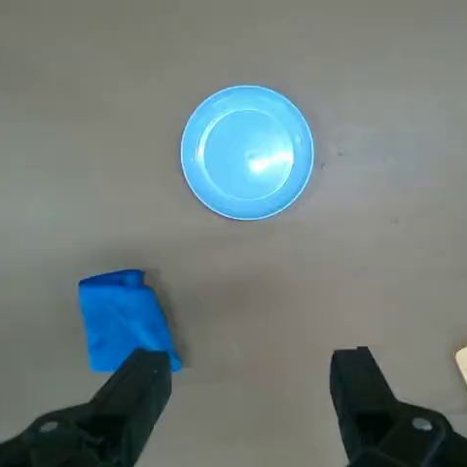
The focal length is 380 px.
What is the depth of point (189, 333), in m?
0.62
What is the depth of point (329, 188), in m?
0.59
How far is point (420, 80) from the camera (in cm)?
57.3
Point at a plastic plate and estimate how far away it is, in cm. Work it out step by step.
Pixel: (247, 152)
Endpoints: (247, 86), (247, 219)
Size in pixels = 219 − 86 = 133 px
Real size ≈ 19.7 cm
Distance = focal length × real size / size in pixels = 380 × 19.7 / 133 = 56.3 cm
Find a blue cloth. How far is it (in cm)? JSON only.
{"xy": [122, 320], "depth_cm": 57.8}
